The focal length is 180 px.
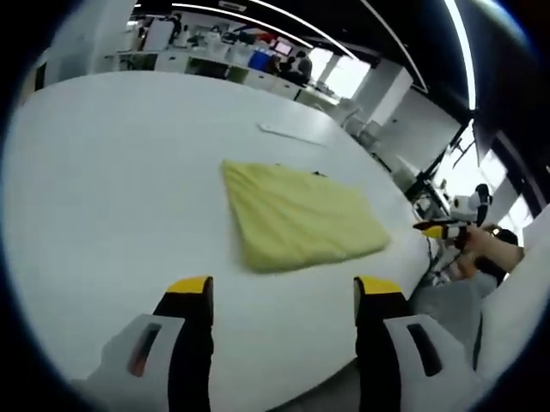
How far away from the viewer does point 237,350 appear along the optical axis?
137mm

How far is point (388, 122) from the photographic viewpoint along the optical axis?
4336mm

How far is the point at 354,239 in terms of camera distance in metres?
0.330

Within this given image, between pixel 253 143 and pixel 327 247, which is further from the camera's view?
pixel 253 143

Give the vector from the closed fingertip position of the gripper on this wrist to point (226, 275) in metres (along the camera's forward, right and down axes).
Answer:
(0.071, -0.063, 0.036)

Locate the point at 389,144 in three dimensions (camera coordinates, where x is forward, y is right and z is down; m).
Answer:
(4.410, 3.087, -1.652)

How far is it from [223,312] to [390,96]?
15.980 feet

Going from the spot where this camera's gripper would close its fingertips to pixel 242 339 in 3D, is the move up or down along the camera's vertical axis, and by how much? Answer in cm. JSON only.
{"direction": "down", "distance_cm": 9.5}

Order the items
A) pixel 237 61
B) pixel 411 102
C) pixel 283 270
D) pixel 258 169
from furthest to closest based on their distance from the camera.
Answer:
pixel 411 102 > pixel 237 61 > pixel 258 169 > pixel 283 270

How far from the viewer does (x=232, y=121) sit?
1.559 ft

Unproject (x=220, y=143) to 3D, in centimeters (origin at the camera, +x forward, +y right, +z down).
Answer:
(37.3, -13.7, -12.9)

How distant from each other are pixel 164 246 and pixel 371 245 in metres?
0.370

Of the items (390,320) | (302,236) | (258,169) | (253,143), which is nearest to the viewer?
(390,320)

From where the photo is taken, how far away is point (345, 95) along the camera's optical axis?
18.144 ft

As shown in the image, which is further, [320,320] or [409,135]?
[409,135]

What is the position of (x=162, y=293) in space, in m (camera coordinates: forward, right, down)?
(0.143, -0.126, 0.096)

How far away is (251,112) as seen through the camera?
594 mm

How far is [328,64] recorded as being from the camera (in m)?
5.894

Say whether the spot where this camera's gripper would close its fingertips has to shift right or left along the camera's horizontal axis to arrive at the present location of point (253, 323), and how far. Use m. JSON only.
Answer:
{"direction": "left", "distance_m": 0.029}

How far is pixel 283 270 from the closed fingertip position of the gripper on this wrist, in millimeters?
117

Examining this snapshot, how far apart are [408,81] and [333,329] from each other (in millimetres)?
5238

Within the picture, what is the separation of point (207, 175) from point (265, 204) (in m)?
0.113

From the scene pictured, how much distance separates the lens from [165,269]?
16.2cm

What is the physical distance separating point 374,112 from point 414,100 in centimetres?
174.7

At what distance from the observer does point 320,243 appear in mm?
276

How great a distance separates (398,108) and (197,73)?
203.08 inches
